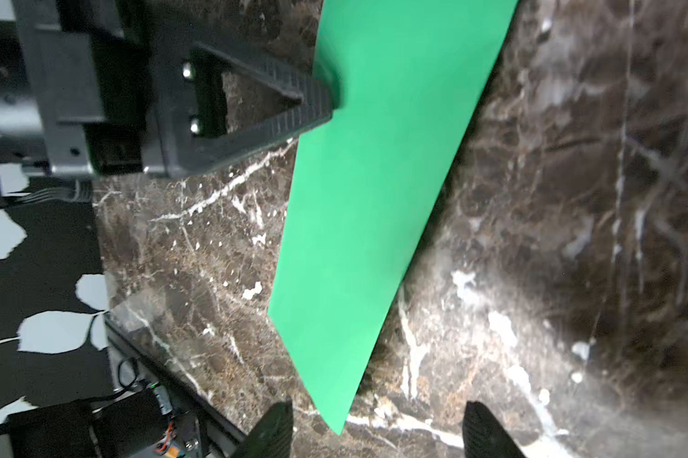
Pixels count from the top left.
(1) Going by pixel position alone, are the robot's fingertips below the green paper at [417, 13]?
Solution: yes
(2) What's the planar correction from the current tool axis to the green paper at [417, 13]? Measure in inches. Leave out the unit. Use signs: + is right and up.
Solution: (0.7, 4.3)
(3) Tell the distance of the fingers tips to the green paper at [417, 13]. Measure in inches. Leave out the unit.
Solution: 5.9
